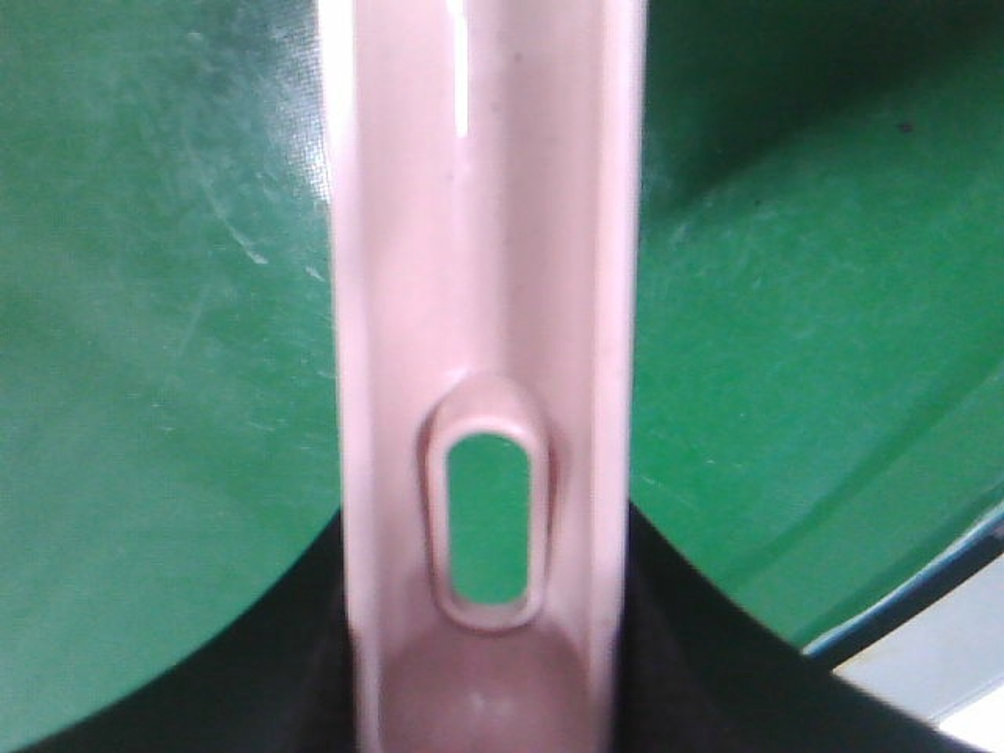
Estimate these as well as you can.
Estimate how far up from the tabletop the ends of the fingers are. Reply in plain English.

I'd estimate 8.5 centimeters.

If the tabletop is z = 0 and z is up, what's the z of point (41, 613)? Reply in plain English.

It's 0.0 centimeters up.

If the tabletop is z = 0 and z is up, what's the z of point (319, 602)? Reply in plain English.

Its height is 11.6 centimeters.

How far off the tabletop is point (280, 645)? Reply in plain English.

It's 12.5 centimeters up.

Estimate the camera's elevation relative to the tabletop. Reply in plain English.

The camera is at 16.6 centimeters.

